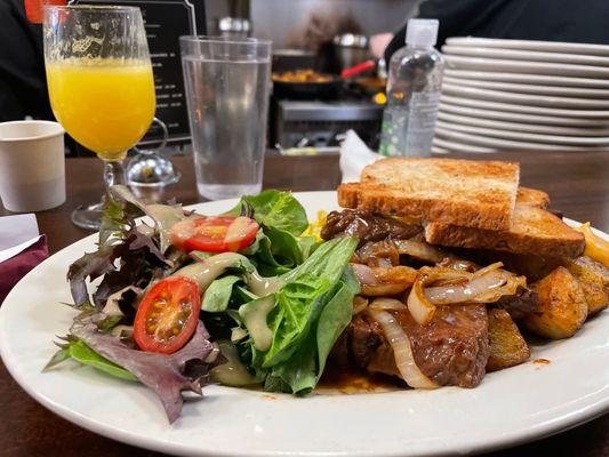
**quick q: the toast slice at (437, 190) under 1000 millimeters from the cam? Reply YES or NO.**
YES

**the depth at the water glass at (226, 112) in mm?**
Around 624 millimeters.

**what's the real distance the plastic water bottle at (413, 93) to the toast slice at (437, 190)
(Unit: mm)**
~258 millimeters

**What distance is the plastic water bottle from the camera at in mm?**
About 769 millimeters.

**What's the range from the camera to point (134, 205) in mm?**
That's 472 millimeters.

